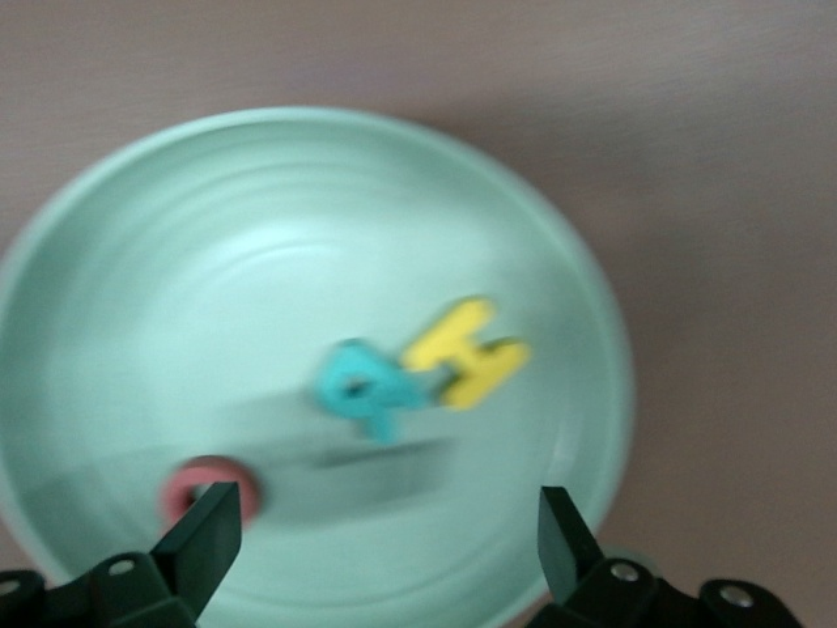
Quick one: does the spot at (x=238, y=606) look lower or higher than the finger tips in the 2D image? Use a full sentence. The spot at (x=238, y=606) is lower in the 2D image.
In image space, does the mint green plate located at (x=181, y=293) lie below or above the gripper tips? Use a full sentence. In the picture, the mint green plate located at (x=181, y=293) is above the gripper tips.
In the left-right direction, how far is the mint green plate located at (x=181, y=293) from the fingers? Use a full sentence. The lateral shift required before the jaws line up with the mint green plate is 7 centimetres left.
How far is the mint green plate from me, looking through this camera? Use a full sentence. The mint green plate is at a depth of 16 centimetres.
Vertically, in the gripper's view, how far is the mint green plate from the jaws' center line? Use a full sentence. To line the gripper up with the mint green plate in its own frame, it must move 7 centimetres up.
